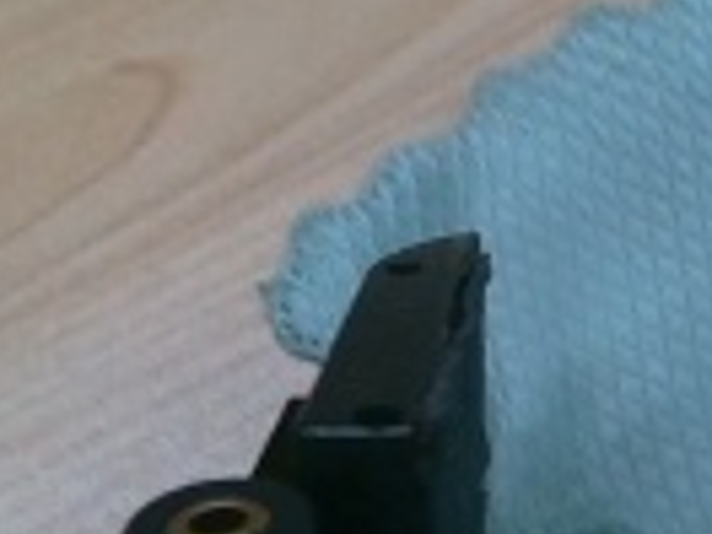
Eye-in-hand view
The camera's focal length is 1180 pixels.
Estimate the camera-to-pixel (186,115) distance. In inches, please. 6.1
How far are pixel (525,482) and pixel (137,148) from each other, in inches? 2.6
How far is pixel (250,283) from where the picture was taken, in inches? 5.6
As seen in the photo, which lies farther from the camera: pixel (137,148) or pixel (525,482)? pixel (137,148)
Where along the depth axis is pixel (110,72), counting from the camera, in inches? 6.2
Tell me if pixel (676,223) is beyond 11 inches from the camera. nope
